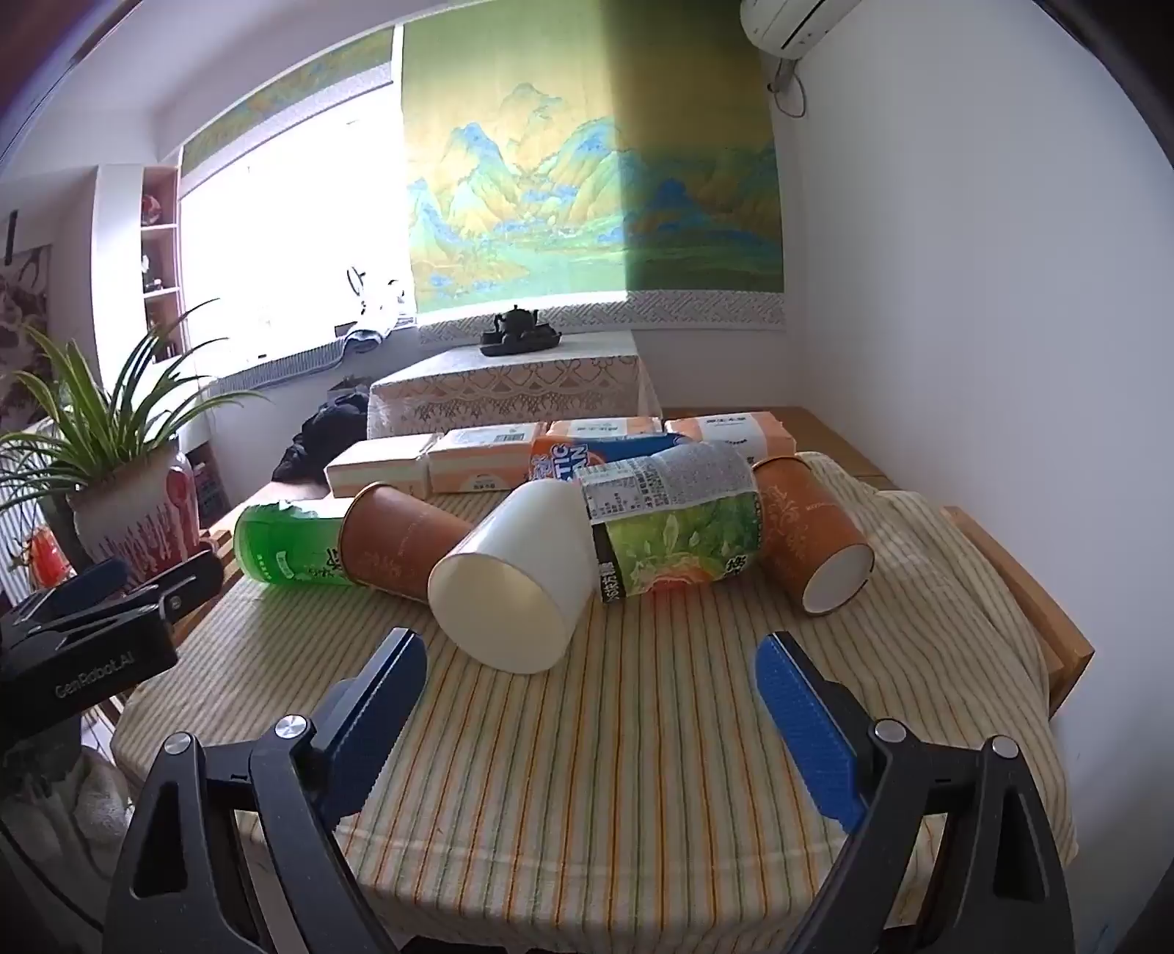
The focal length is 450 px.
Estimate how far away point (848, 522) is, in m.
0.228
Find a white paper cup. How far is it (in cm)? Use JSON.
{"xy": [515, 584], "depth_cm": 19.3}
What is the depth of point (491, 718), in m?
0.197
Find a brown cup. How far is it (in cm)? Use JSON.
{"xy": [813, 551], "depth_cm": 22.0}
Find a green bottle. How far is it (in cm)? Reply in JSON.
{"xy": [287, 541], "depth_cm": 27.0}
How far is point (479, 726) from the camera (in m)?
0.193
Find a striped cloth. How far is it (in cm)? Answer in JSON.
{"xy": [617, 800], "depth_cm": 15.5}
